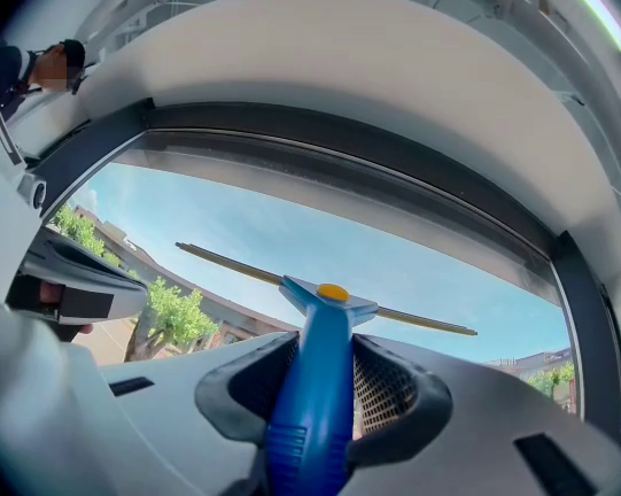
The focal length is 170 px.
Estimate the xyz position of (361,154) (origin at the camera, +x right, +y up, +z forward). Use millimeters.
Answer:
(116, 223, 368)

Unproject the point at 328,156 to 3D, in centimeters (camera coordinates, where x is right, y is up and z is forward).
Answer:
(4.2, 22.6, 39.6)

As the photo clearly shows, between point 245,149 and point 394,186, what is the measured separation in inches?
16.79

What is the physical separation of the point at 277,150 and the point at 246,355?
0.476 metres

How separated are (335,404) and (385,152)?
0.450 m

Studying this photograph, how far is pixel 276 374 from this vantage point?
0.075 m

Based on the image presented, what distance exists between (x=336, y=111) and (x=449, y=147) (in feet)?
0.934

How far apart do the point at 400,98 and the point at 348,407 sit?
1.569 ft

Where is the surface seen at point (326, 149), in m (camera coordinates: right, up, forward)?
(0.035, 0.239, 0.385)

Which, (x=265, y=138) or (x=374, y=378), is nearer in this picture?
(x=374, y=378)

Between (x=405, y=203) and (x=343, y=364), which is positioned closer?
(x=343, y=364)

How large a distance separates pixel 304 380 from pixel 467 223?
22.04 inches

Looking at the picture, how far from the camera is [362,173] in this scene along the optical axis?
15.79 inches

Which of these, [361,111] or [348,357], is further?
[361,111]

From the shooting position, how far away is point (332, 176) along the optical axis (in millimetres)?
437

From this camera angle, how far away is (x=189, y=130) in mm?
436

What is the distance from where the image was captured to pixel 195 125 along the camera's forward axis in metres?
0.423

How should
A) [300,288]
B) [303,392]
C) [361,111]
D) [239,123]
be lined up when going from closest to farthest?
[303,392], [300,288], [361,111], [239,123]

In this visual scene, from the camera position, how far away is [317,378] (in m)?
0.067

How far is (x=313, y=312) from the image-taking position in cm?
10.3

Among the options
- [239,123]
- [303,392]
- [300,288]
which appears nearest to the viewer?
[303,392]

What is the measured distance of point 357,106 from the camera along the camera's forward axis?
32.0 cm

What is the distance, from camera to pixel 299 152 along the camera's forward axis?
0.411 metres
